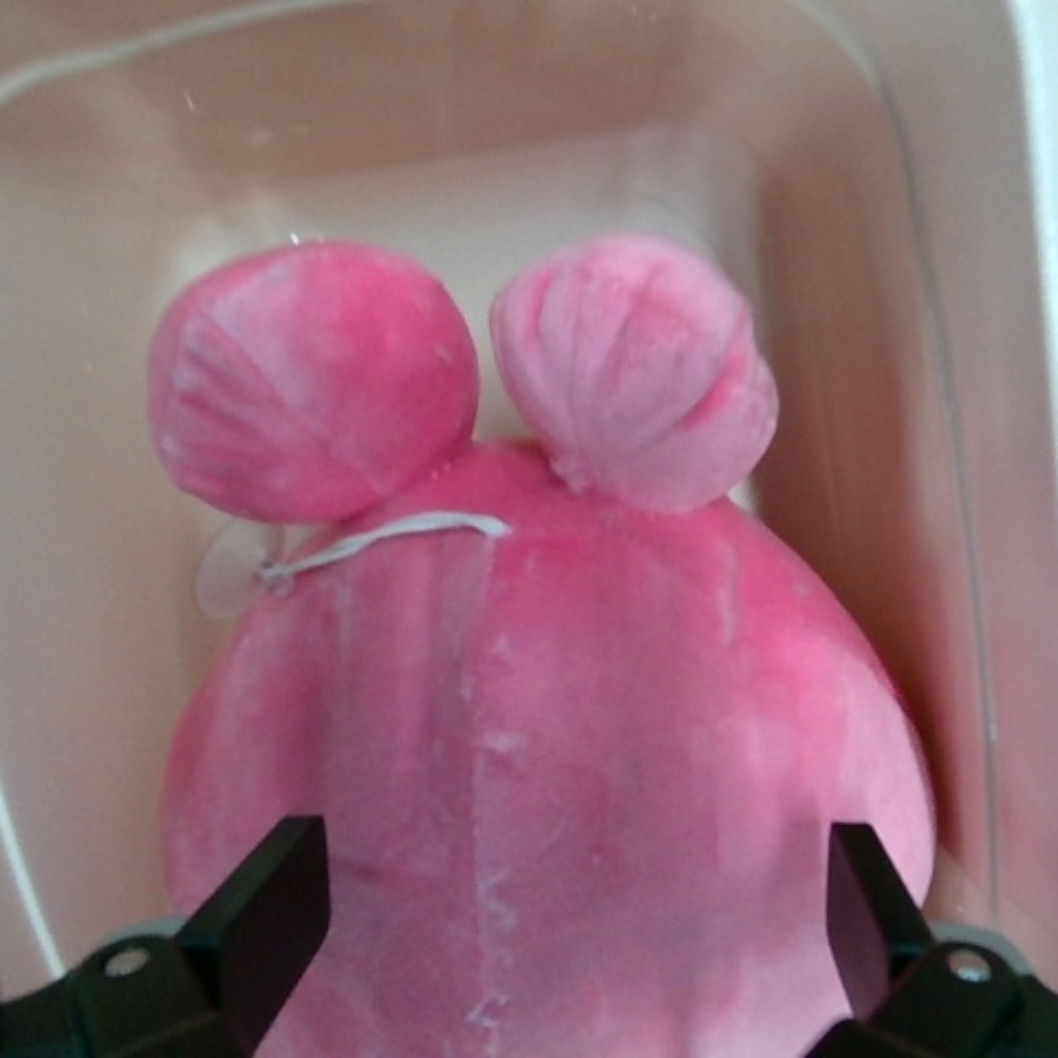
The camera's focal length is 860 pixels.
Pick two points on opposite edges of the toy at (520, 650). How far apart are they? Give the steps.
Actual size ≈ 13.9 cm
Endpoints: (218, 660), (863, 639)
Size in the image = sqrt((863 - 218)^2 + (660 - 639)^2) = 645 px
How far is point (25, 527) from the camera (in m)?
0.192
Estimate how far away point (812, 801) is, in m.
0.166
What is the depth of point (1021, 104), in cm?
13.7
